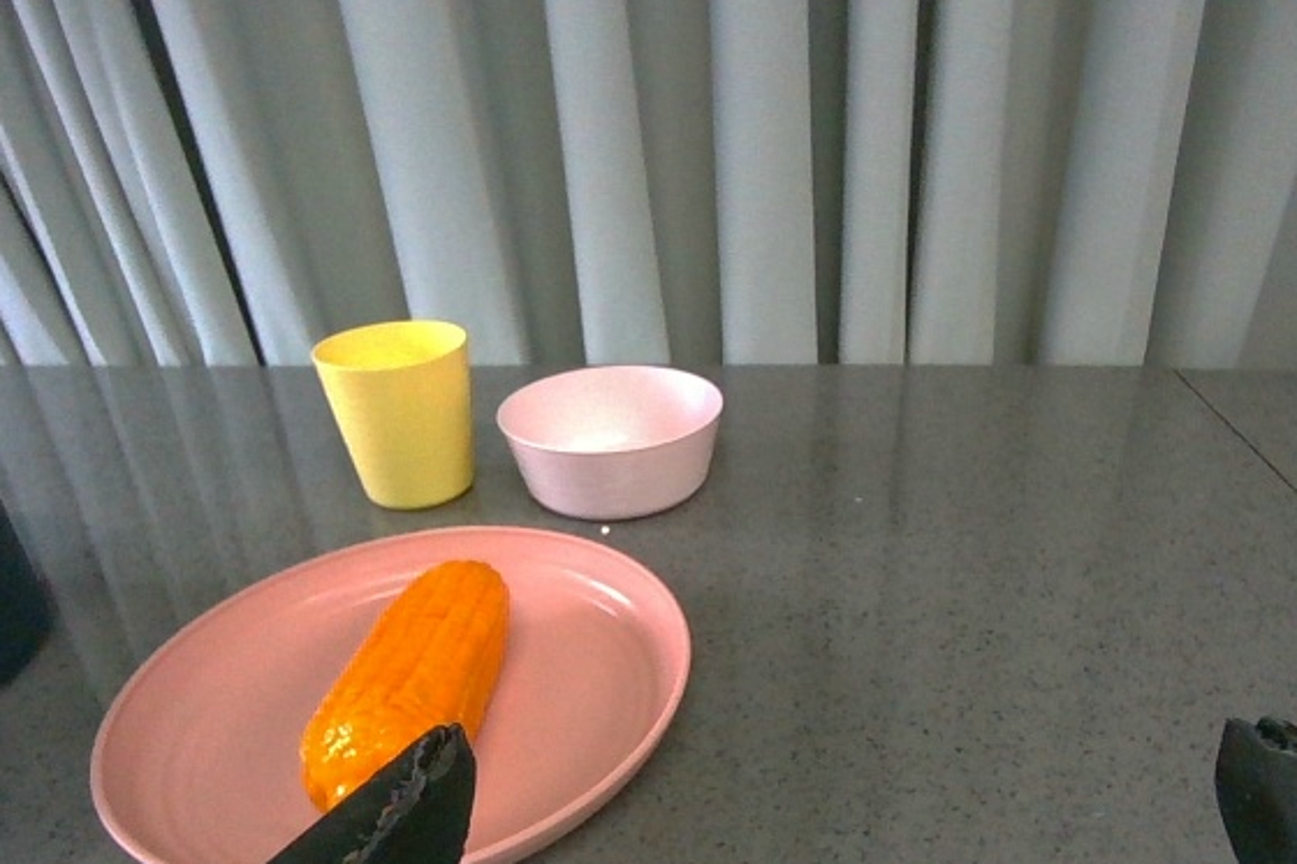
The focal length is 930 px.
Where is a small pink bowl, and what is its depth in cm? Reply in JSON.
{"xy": [589, 422], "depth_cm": 55.9}
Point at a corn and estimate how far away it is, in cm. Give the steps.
Pixel: (424, 670)
Opposite edges: (355, 654), (475, 736)
Apparent size = √((475 − 355)² + (736 − 654)²) = 145 px
Actual size ≈ 4.9 cm
Distance = focal length × actual size / apparent size = 930 × 4.9 / 145 = 31.4 cm
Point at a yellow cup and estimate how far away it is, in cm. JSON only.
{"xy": [394, 376], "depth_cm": 44.9}
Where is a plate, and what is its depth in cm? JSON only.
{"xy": [198, 791], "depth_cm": 31.1}
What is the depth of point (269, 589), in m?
0.388
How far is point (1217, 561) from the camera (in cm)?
44.5
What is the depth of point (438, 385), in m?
0.470
